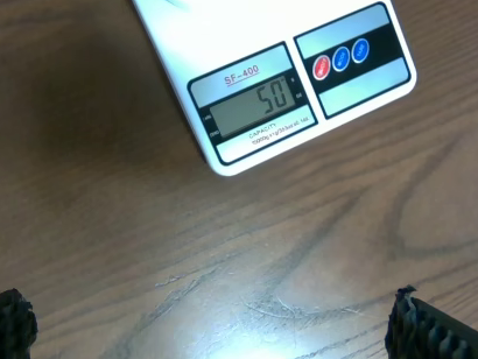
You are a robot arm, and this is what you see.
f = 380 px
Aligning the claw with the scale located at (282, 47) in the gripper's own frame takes 4cm to the right and 5cm up.
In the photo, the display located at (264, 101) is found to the right of the gripper.
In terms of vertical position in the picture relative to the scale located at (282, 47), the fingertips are further down.
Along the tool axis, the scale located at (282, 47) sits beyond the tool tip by 17cm.
